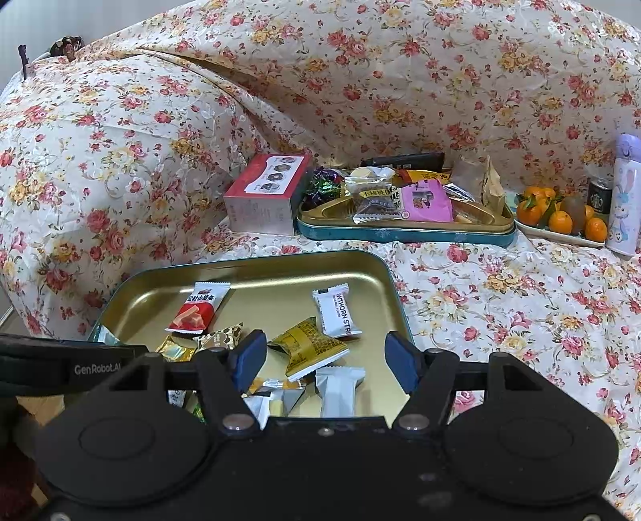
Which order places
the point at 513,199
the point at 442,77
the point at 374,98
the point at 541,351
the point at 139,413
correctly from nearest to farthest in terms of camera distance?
the point at 139,413 → the point at 541,351 → the point at 442,77 → the point at 374,98 → the point at 513,199

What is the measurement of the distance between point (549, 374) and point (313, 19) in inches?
20.99

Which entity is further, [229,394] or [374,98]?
[374,98]

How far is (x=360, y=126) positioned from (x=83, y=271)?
0.466 metres

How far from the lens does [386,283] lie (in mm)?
295

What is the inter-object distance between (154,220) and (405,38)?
423 millimetres

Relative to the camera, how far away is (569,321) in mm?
238

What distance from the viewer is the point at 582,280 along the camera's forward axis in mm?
283

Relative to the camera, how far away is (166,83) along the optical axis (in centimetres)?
35.1

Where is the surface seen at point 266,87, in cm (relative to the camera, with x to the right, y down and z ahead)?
(-10.3, -29.3, 43.2)

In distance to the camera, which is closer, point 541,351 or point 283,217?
point 541,351

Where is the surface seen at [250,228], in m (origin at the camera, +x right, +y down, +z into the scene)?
(-0.113, -0.050, 0.420)

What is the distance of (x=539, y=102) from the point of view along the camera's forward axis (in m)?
0.325

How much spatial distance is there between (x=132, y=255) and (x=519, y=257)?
0.470 m

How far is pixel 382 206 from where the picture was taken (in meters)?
0.361

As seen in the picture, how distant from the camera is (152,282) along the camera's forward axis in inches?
12.65

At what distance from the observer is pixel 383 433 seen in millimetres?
53

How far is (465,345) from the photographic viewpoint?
24.5 centimetres

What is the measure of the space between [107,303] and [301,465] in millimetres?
346

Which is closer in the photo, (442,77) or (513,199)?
(442,77)

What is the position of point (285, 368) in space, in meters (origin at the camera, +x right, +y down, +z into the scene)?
(-0.037, 0.091, 0.245)

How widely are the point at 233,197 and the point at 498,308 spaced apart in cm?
35.4

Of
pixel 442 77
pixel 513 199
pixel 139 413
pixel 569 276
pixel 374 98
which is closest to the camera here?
pixel 139 413
